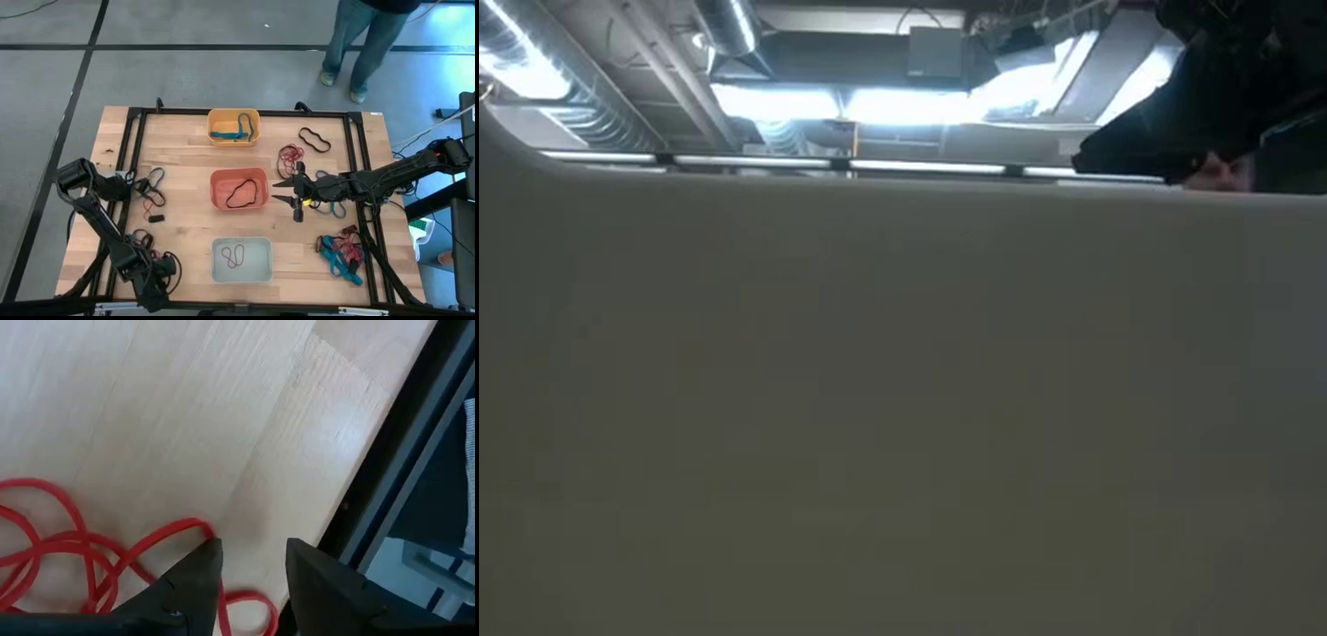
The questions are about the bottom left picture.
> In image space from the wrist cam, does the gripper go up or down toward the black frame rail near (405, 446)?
Up.
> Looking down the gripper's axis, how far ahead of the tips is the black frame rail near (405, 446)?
2.0 centimeters.
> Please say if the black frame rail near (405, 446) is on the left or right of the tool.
Right.
